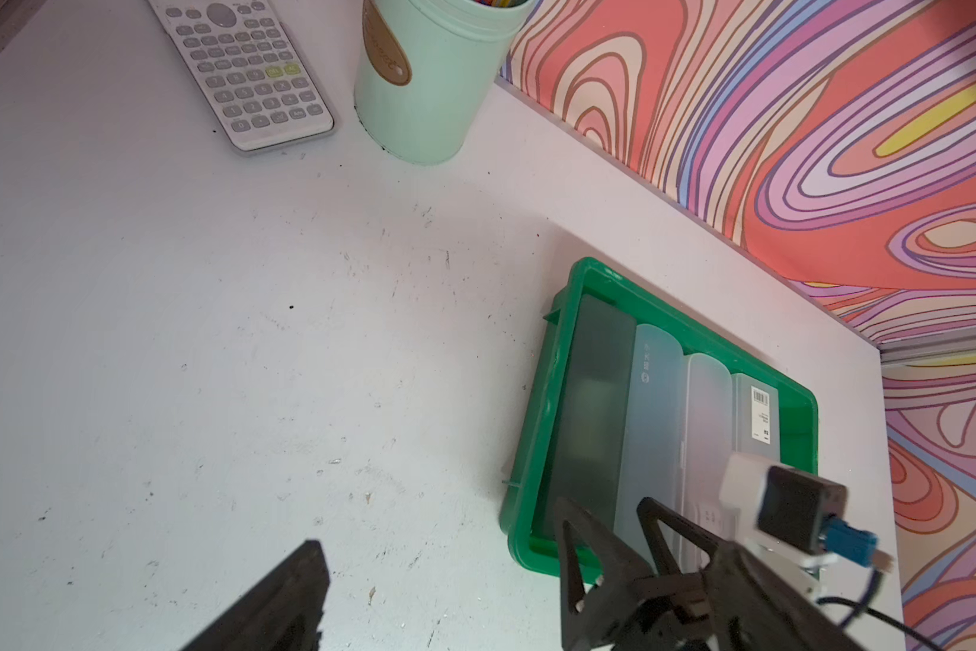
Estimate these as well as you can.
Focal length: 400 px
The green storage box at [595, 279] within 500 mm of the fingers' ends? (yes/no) Yes
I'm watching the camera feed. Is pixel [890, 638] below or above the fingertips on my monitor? Pixel [890, 638] appears below the fingertips in the picture.
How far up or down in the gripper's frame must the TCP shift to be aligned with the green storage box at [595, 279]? Go 3.4 cm down.
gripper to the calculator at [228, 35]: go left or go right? Left, I think.
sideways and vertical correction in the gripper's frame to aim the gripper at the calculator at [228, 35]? The gripper should go 22.2 cm left and 14.5 cm up.
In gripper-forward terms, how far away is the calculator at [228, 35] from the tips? 30.8 cm along the approach axis.
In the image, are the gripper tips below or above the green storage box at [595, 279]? In the image, the gripper tips are below the green storage box at [595, 279].
